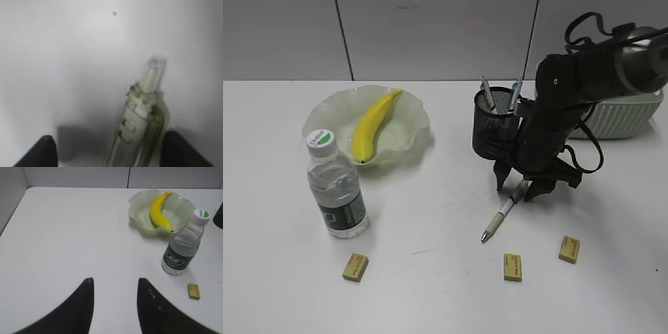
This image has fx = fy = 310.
For the arm to point straight at the pen near (132, 144), its up/down shift in the gripper's own frame is 11 millimeters up.
The left/right gap between the gripper fingers and the pen near (132, 144) measures 8 millimeters right.
